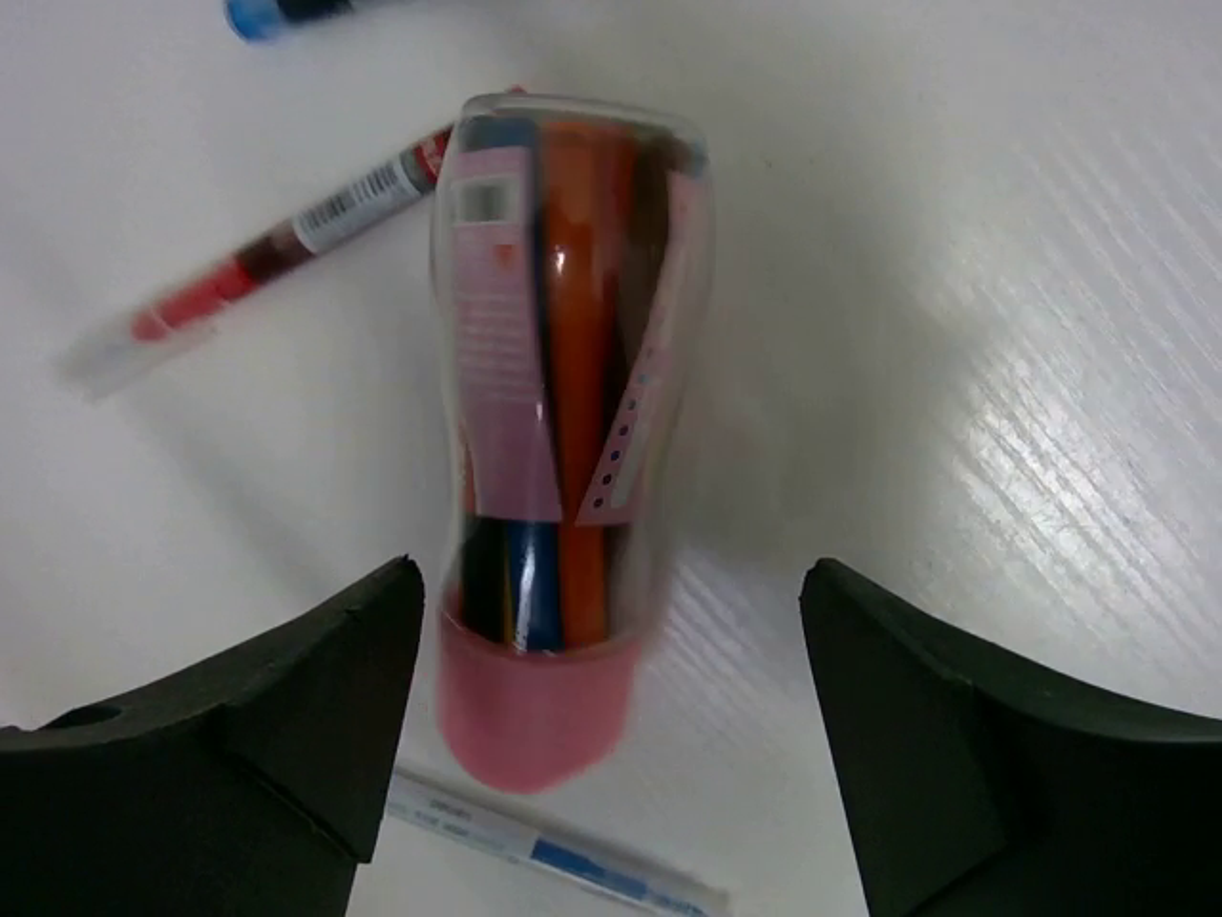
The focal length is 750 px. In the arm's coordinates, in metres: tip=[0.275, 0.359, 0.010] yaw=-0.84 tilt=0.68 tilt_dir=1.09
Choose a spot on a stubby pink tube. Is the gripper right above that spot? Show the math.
Stubby pink tube: pixel (554, 440)
Where the gripper would land: (610, 577)
Error right in the picture ≈ -0.002 m
Error up in the picture ≈ 0.031 m
Picture right, in the arm's axes = (cos(yaw), sin(yaw)) = (cos(-0.84), sin(-0.84)) = (0.667, -0.745)
Picture up, in the arm's axes = (-sin(yaw), cos(yaw)) = (0.745, 0.667)
Move = error right · picture right + error up · picture up = -0.002 · (0.667, -0.745) + 0.031 · (0.745, 0.667) = (0.022, 0.022) m
New position = tip + move = (0.275, 0.359) + (0.022, 0.022) = (0.297, 0.381) m
Distance to move = √(0.022² + 0.022²) = 0.031 m
Lined up (within 0.02 m)? 0.031 ≥ 0.02, so no
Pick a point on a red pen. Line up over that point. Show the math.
Red pen: pixel (287, 239)
Where the gripper would land: (610, 577)
Error right in the picture ≈ -0.083 m
Error up in the picture ≈ 0.068 m
Picture right, in the arm's axes = (cos(yaw), sin(yaw)) = (cos(-0.84), sin(-0.84)) = (0.667, -0.745)
Picture up, in the arm's axes = (-sin(yaw), cos(yaw)) = (0.745, 0.667)
Move = error right · picture right + error up · picture up = -0.083 · (0.667, -0.745) + 0.068 · (0.745, 0.667) = (-0.005, 0.107) m
New position = tip + move = (0.275, 0.359) + (-0.005, 0.107) = (0.270, 0.466) m
Distance to move = √((-0.005)² + 0.107²) = 0.107 m
Lined up before moving (within 0.02 m)? 0.107 ≥ 0.02, so no
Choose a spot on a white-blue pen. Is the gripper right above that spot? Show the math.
White-blue pen: pixel (554, 851)
Where the gripper would land: (610, 577)
Error right in the picture ≈ -0.023 m
Error up in the picture ≈ -0.089 m
Picture right, in the arm's axes = (cos(yaw), sin(yaw)) = (cos(-0.84), sin(-0.84)) = (0.667, -0.745)
Picture up, in the arm's axes = (-sin(yaw), cos(yaw)) = (0.745, 0.667)
Move = error right · picture right + error up · picture up = -0.023 · (0.667, -0.745) + (-0.089) · (0.745, 0.667) = (-0.082, -0.042) m
New position = tip + move = (0.275, 0.359) + (-0.082, -0.042) = (0.193, 0.317) m
Distance to move = √((-0.082)² + (-0.042)²) = 0.092 m
Lined up (within 0.02 m)? 0.092 ≥ 0.02, so no
